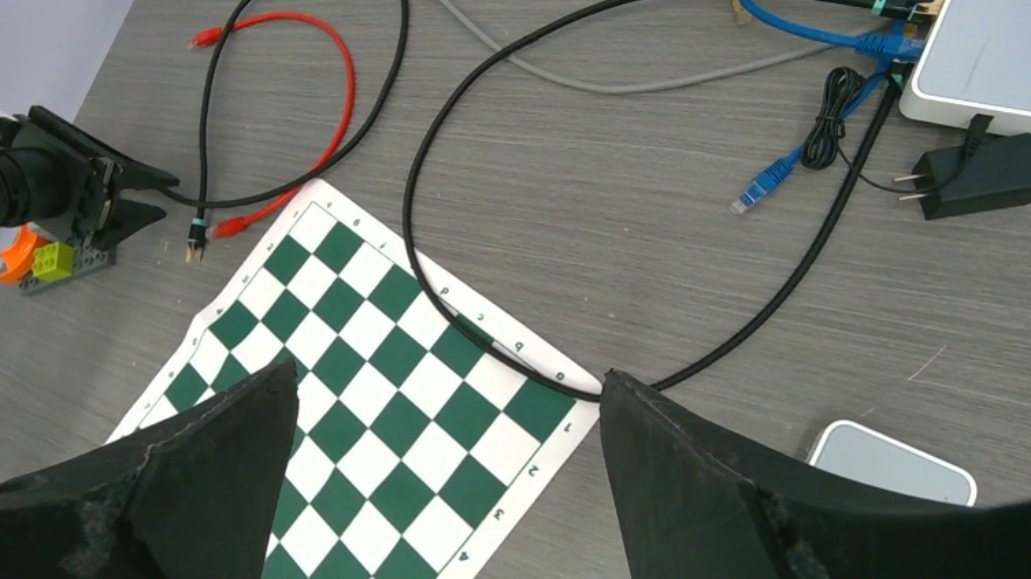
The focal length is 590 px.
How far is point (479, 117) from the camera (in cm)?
49.5
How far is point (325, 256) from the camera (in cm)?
51.1
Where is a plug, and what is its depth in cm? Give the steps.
Pixel: (976, 184)
Edges: (963, 151), (973, 213)
Apparent size = sqrt((973 - 963)^2 + (213 - 151)^2) = 63 px
Real size ≈ 3.6 cm
Distance from the camera = focal length * real size / apparent size = 590 * 3.6 / 63 = 33.7 cm
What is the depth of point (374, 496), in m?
0.430
